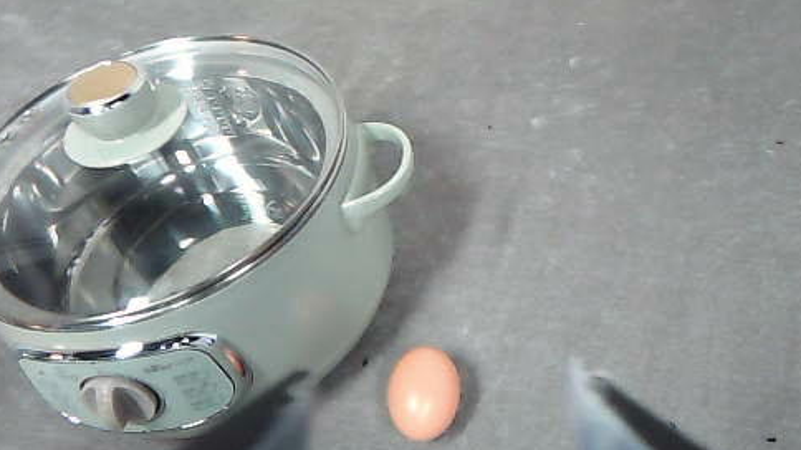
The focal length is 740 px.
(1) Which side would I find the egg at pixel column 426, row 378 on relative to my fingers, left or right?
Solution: left
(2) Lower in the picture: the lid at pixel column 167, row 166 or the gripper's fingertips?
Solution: the gripper's fingertips
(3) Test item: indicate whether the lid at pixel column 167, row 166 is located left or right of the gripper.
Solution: left
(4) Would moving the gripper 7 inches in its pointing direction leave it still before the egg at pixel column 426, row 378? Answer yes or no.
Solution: yes
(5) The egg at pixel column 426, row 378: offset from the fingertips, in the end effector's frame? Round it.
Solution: 1 inch left, 6 inches down and 10 inches forward
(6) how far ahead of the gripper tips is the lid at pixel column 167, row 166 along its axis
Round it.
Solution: 15 inches
